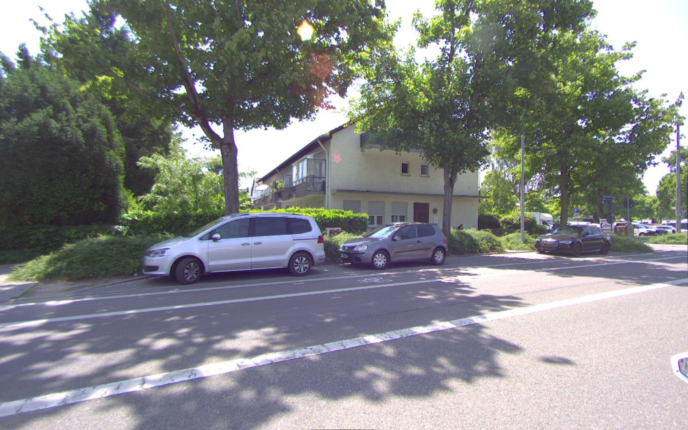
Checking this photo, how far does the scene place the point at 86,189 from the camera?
12.6m

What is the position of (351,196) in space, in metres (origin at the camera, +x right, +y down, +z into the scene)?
(0.32, -1.37, 23.42)

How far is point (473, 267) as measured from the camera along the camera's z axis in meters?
11.2

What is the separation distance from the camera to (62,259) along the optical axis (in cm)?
909

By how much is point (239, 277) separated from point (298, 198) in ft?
69.7

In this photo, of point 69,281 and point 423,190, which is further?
point 423,190

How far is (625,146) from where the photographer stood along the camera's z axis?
18.8 meters

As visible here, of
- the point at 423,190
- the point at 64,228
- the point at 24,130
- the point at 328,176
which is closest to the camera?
the point at 24,130

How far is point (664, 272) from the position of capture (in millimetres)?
9914

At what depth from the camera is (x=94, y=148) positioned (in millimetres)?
12859

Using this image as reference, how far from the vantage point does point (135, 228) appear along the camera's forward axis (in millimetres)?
13518

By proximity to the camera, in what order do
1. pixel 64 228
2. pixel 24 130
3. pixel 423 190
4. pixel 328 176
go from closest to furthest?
1. pixel 24 130
2. pixel 64 228
3. pixel 328 176
4. pixel 423 190

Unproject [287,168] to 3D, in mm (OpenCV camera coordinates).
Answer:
(-5761, -4567, 34251)

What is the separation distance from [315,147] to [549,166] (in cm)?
1674

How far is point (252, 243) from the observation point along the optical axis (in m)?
9.22

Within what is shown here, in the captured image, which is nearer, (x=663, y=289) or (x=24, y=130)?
(x=663, y=289)

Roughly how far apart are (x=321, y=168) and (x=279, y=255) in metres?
15.3

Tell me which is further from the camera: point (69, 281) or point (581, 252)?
point (581, 252)

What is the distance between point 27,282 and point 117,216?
20.6ft

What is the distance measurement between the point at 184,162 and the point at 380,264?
981 centimetres

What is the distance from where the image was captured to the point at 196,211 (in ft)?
48.3

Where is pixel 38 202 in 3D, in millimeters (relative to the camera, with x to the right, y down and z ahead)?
(-10380, -487, 11886)

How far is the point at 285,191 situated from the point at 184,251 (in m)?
20.4
